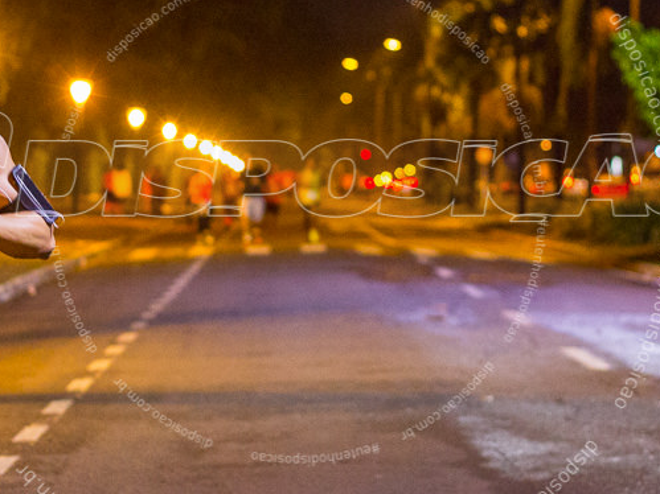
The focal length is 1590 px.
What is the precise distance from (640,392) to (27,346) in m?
6.69

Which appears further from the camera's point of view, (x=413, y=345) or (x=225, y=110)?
(x=225, y=110)

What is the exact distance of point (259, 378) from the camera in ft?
43.6

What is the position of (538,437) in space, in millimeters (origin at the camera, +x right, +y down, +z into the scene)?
(1323, 1210, 10141)

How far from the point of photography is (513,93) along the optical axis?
206 feet

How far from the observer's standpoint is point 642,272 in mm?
29027

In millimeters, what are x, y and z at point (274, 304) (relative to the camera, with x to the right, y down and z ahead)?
(-730, 755, 20914)

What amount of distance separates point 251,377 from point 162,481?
15.1ft

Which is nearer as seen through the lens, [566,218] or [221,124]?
[566,218]

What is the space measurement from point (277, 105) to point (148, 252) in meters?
23.9

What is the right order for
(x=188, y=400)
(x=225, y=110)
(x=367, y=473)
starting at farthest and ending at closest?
(x=225, y=110)
(x=188, y=400)
(x=367, y=473)

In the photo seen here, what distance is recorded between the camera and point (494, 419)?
11.0 m

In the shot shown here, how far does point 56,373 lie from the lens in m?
13.8

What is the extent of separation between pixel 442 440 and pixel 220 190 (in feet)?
90.2

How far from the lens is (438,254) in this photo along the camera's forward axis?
114 ft

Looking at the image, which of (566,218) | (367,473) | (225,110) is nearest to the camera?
(367,473)

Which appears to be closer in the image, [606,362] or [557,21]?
[606,362]

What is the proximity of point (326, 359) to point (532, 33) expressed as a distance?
48358 mm

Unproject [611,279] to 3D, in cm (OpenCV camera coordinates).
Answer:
(476, 55, 2701)

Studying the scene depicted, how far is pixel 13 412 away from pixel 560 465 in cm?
421

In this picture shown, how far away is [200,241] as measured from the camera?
40.5 metres

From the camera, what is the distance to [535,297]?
2213 centimetres

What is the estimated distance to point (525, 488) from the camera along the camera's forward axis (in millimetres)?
8495
